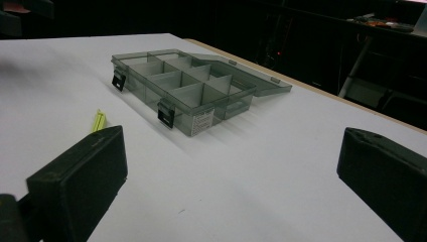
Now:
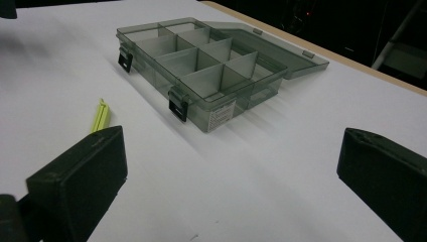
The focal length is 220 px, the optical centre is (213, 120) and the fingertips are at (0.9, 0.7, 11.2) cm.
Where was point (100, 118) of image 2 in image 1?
[98, 125]
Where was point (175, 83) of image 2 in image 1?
[164, 95]
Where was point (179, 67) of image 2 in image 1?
[166, 86]
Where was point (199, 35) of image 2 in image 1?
[183, 62]
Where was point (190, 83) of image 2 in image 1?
[177, 96]
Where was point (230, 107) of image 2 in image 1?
[209, 115]
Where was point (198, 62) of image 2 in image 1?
[182, 82]
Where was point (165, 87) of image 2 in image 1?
[154, 102]
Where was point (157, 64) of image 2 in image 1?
[148, 81]
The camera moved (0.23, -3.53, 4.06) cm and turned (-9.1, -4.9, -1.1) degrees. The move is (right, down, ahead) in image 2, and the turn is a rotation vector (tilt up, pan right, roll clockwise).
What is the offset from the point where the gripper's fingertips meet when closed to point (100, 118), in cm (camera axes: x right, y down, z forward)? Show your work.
Same point in image 1: (98, 125)
Lens distortion: small
With the camera's turn undone = (98, 125) rotated by (9.1, 4.9, 1.1) degrees = (120, 88)
Shift in y = 88 − 118 = -30 px
Pixels from centre = 88 − 120 = -32 px
Depth = (focal length × move down − pixels from centre × move ahead) / shift = (220 × (-3.53) − (-32) × 4.06) / (-30) = (-776.6 − (-129.92)) / (-30) = -646.68 / (-30) = 21.6 cm
Right of the camera = (x − centre x) × depth / focal length = (100 − 213) × 21.6 / 220 = -11.1 cm
Down from the camera = (y − centre y) × depth / focal length = (118 − 120) × 21.6 / 220 = -0.2 cm
From the fingertips = (right, down, depth) − fingertips = (-11.1, -0.2, 21.6) − (0.9, 0.7, 11.2) = (-12.0, -0.9, 10.4) cm
Between the fingers? no
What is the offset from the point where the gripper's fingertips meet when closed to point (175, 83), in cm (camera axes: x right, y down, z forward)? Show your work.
Same point in image 1: (164, 95)
Lens distortion: small
With the camera's turn undone = (164, 95) rotated by (9.1, 4.9, 1.1) degrees = (183, 59)
Shift in y = 59 − 83 = -24 px
Pixels from centre = 59 − 120 = -61 px
Depth = (focal length × move down − pixels from centre × move ahead) / shift = (220 × (-3.53) − (-61) × 4.06) / (-24) = (-776.6 − (-247.66)) / (-24) = -528.94 / (-24) = 22.0 cm
Right of the camera = (x − centre x) × depth / focal length = (175 − 213) × 22.0 / 220 = -3.8 cm
Down from the camera = (y − centre y) × depth / focal length = (83 − 120) × 22.0 / 220 = -3.7 cm
From the fingertips = (right, down, depth) − fingertips = (-3.8, -3.7, 22.0) − (0.9, 0.7, 11.2) = (-4.7, -4.4, 10.8) cm
Between the fingers? no
